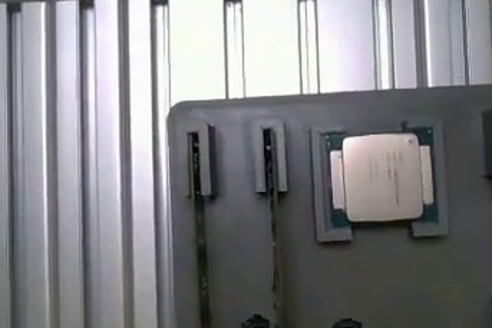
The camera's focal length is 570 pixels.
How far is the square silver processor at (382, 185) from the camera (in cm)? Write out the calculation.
True size ≈ 4.2 cm
Edge pixels: (380, 133), (385, 221)
Size in pixels = √((385 - 380)² + (221 - 133)²) = 88 px
Distance = focal length × true size / size in pixels = 570 × 4.2 / 88 = 27.2 cm
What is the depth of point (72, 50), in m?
0.304
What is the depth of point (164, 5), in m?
0.307
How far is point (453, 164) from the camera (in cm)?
28.6
